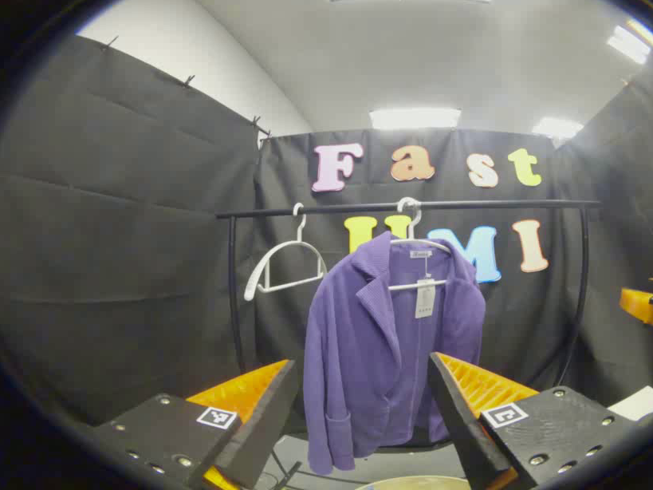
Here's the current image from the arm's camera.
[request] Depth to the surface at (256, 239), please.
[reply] Looks like 1373 millimeters.
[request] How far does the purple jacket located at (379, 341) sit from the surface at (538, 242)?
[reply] Straight line: 1186 millimeters.
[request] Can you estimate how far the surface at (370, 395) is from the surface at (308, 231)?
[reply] I get 1018 millimeters.
